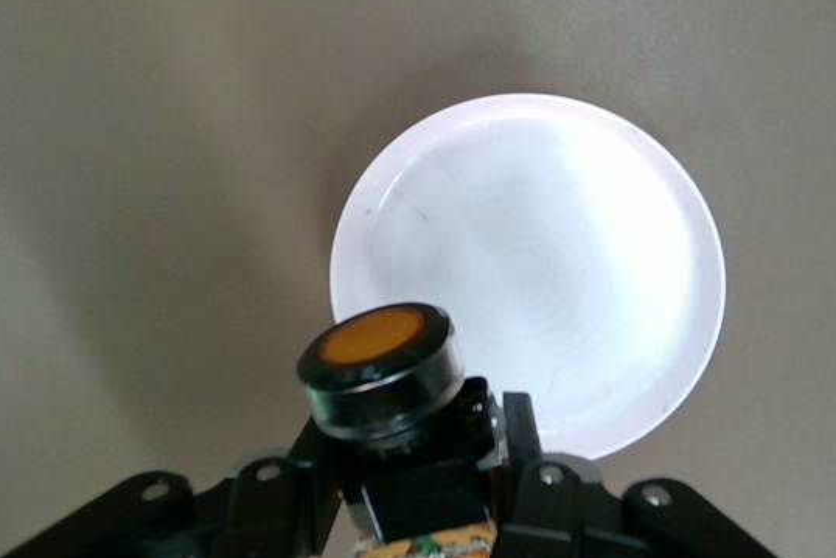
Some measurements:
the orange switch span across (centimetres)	3.2
